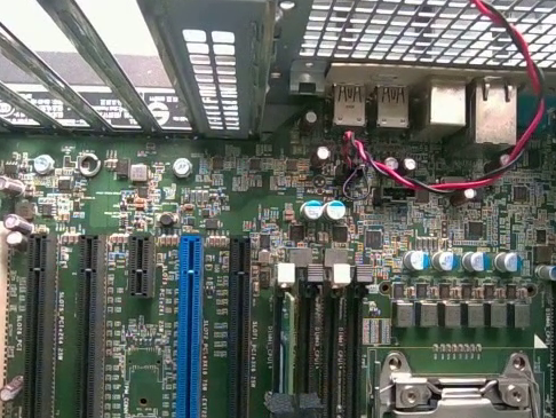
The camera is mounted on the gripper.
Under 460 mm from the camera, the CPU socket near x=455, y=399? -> yes
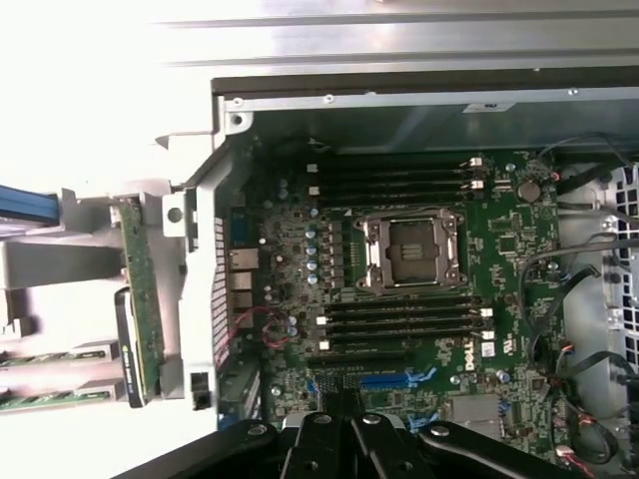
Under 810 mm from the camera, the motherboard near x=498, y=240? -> yes
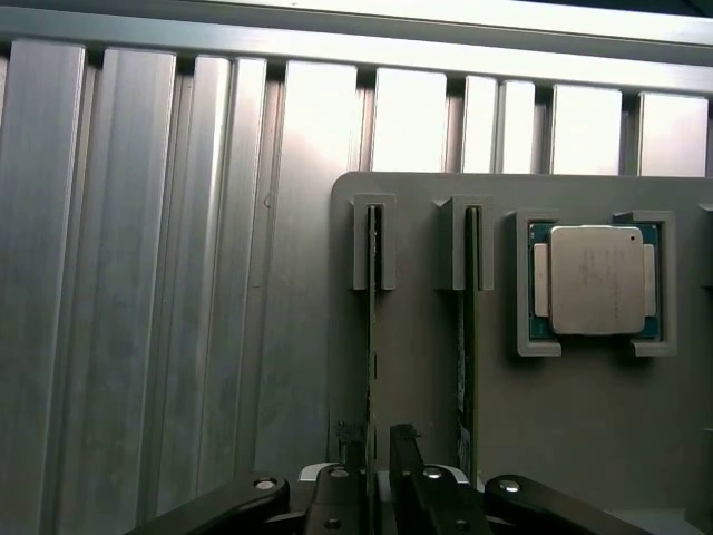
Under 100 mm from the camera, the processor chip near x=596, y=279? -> no
